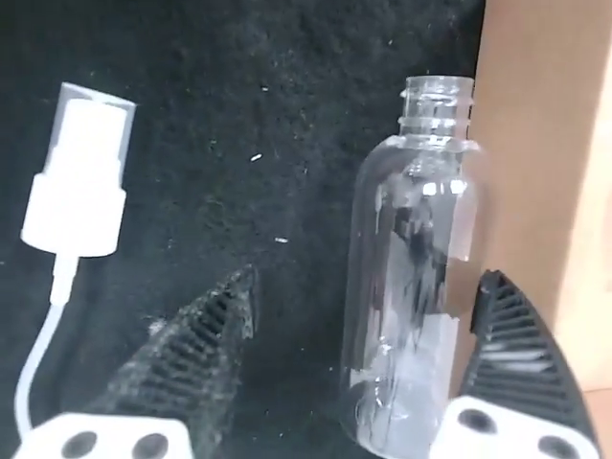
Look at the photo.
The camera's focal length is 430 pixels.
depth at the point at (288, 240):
15 centimeters
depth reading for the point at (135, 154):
13 centimeters
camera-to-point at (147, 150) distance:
13 centimeters
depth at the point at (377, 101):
14 centimeters
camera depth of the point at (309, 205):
15 centimeters
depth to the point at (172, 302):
15 centimeters
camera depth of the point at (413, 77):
14 centimeters
